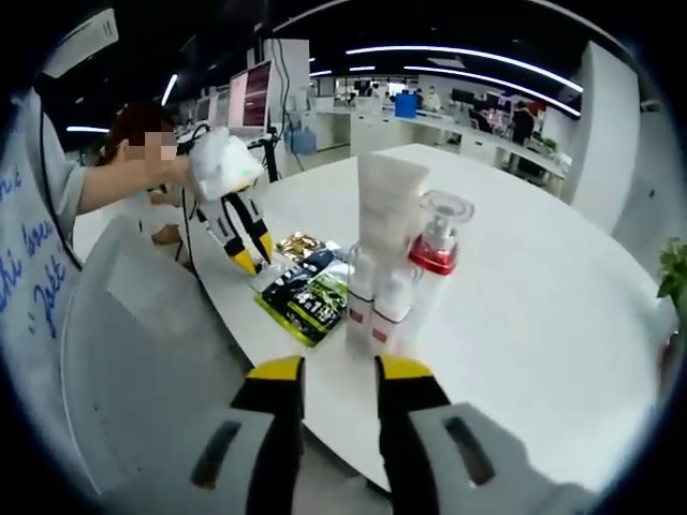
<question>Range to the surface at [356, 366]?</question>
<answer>21.4 centimeters</answer>
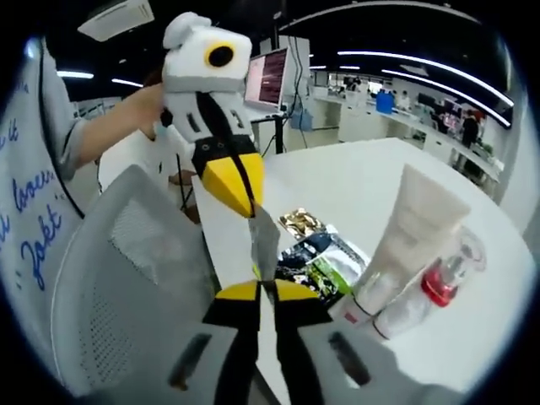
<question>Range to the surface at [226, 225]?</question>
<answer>31.7 centimeters</answer>
